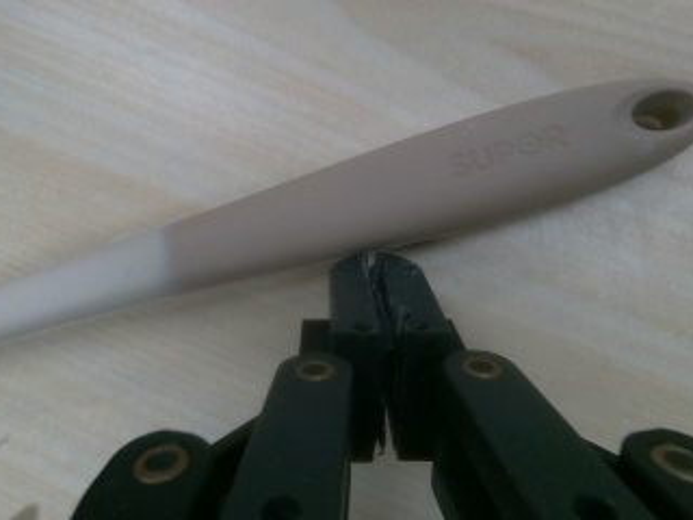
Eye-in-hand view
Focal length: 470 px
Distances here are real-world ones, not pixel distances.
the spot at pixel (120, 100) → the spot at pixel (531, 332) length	12.5 centimetres
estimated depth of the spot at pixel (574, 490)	4.7 centimetres
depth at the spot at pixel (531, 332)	11.8 centimetres
